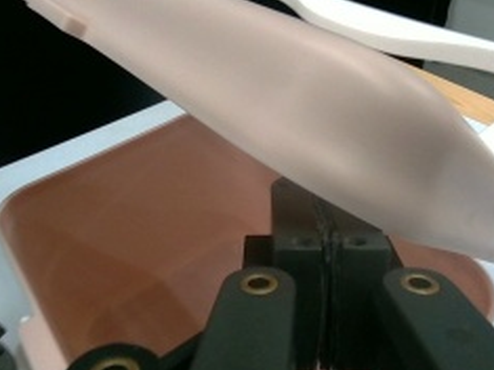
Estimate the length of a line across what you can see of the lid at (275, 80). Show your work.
Physical span ≈ 2.6 cm
Endpoints: (238, 145), (308, 23)
Span in pixels = √((308 − 238)² + (145 − 23)²) = 141 px
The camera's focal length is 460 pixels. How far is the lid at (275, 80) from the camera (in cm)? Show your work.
Depth = focal length × physical span / span in pixels = 460 × 2.6 / 141 = 8.5 cm
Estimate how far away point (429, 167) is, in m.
0.076
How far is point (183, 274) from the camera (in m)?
0.357
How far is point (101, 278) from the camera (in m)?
0.321
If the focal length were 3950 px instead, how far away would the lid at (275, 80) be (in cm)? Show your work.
Depth = focal length × physical span / span in pixels = 3950 × 2.6 / 141 = 72.8 cm
